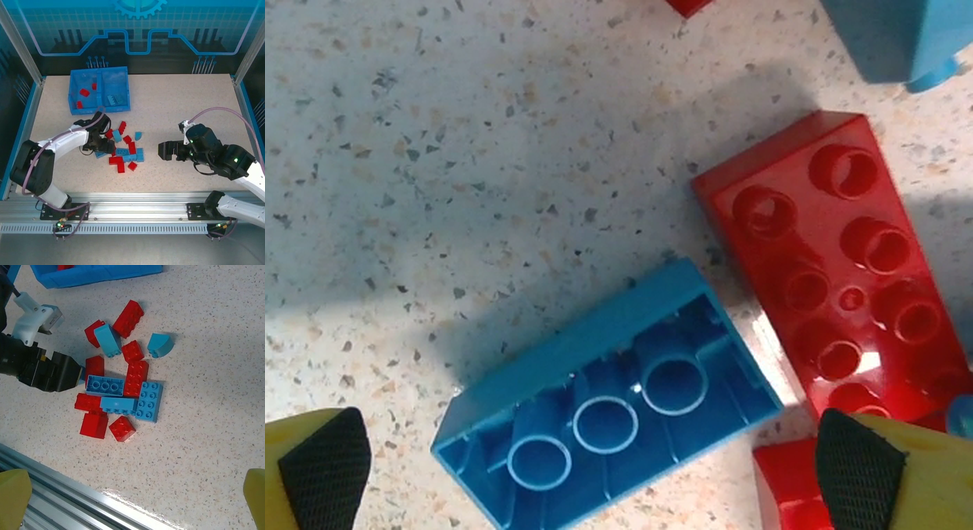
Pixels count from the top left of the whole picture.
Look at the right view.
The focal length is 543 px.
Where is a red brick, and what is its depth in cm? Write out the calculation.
Position in the image: (835, 264)
Endpoints: (771, 321), (920, 242)
Span in the image = √((920 − 771)² + (321 − 242)²) = 169 px
Real span ≈ 3.1 cm
Depth = focal length × real span ÷ span in the image = 543 × 3.1 ÷ 169 = 10.0 cm
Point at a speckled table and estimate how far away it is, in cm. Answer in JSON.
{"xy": [347, 117], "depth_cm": 11.3}
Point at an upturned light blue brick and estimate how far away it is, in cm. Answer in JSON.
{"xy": [605, 427], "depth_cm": 11.0}
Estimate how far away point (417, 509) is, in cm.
13.8
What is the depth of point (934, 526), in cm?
6.3
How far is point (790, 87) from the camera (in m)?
0.112
